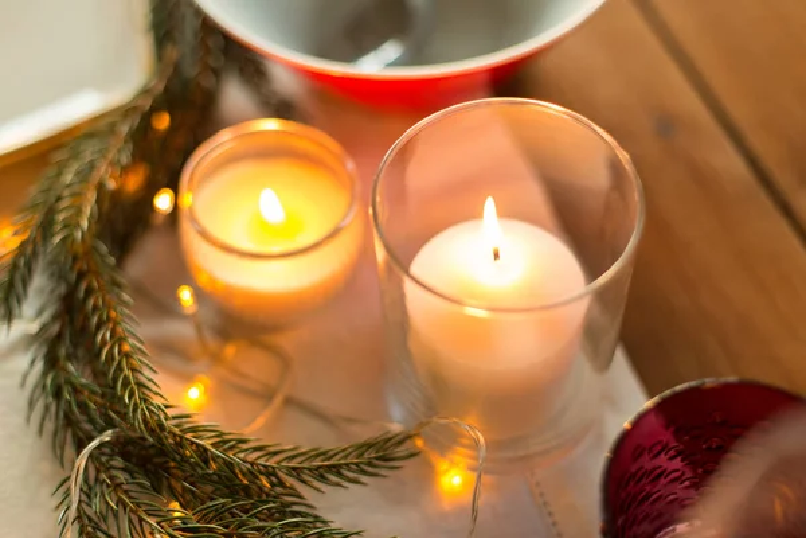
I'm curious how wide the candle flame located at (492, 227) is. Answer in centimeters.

0.6 cm.

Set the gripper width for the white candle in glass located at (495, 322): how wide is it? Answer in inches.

2.4 in.

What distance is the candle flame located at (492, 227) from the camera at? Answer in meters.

0.517 m.

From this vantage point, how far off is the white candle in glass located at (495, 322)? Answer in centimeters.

47.7 cm.

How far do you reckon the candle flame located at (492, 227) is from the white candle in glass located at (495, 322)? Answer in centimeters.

5.1 cm.

